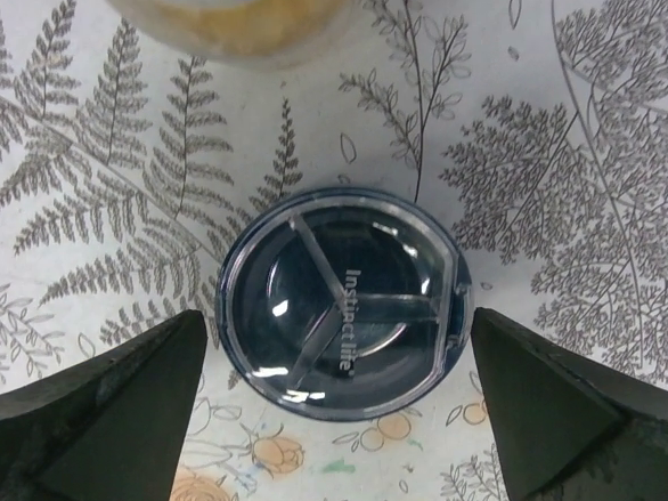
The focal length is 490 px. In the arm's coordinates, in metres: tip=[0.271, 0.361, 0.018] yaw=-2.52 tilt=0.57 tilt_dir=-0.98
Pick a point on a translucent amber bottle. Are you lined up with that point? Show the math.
Translucent amber bottle: pixel (259, 23)
Where the gripper would land: (337, 320)
Offset right in the picture ≈ -0.020 m
Offset up in the picture ≈ 0.083 m
Picture right, in the arm's axes = (cos(yaw), sin(yaw)) = (cos(-2.52), sin(-2.52)) = (-0.813, -0.582)
Picture up, in the arm's axes = (-sin(yaw), cos(yaw)) = (0.582, -0.813)
Move = offset right × picture right + offset up × picture up = -0.020 × (-0.813, -0.582) + 0.083 × (0.582, -0.813) = (0.065, -0.056) m
Goal = tip + move = (0.271, 0.361) + (0.065, -0.056) = (0.336, 0.305) m
Distance to move = √(0.065² + (-0.056)²) = 0.086 m
Lined up (within 0.02 m)? 0.086 ≥ 0.02, so no
